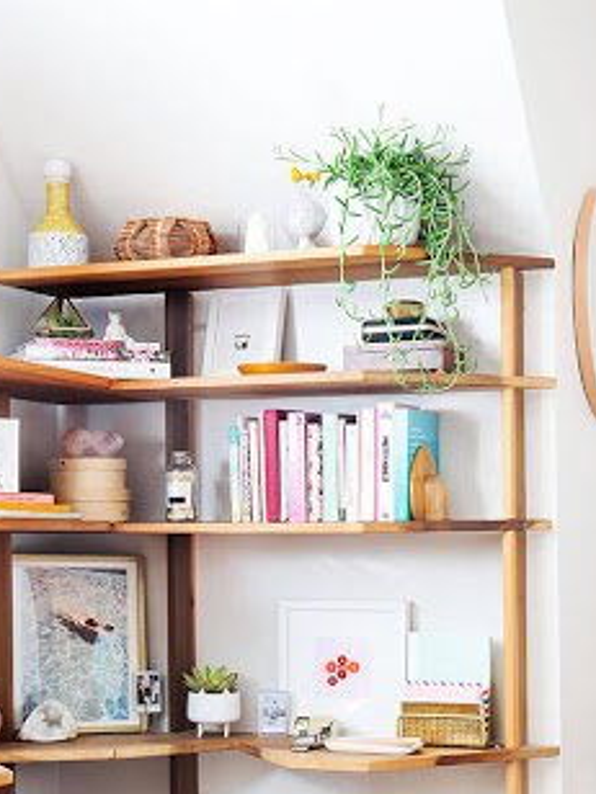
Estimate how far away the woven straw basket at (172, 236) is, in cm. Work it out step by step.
Edge pixels: (114, 243), (216, 237)
Physical size ≈ 21.6 cm
Size in pixels = √((216 - 114)² + (243 - 237)²) = 102 px
Focal length ≈ 1690 px
Distance from the camera = focal length × physical size / size in pixels = 1690 × 21.6 / 102 = 357.9 cm
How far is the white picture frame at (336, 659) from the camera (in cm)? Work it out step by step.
Edge pixels: (349, 601), (349, 735)
Physical size ≈ 29.2 cm
Size in pixels = 735 - 601 = 134 px
Distance from the camera = focal length × physical size / size in pixels = 1690 × 29.2 / 134 = 368.3 cm
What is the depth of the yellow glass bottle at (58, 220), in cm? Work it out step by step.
Edge pixels: (59, 160), (58, 266)
Physical size ≈ 23.0 cm
Size in pixels = √((59 - 58)² + (266 - 160)²) = 106 px
Distance from the camera = focal length × physical size / size in pixels = 1690 × 23.0 / 106 = 366.7 cm
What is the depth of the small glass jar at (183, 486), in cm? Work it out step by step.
Edge pixels: (181, 451), (180, 522)
Physical size ≈ 15.5 cm
Size in pixels = √((181 - 180)² + (522 - 451)²) = 71 px
Distance from the camera = focal length × physical size / size in pixels = 1690 × 15.5 / 71 = 368.9 cm
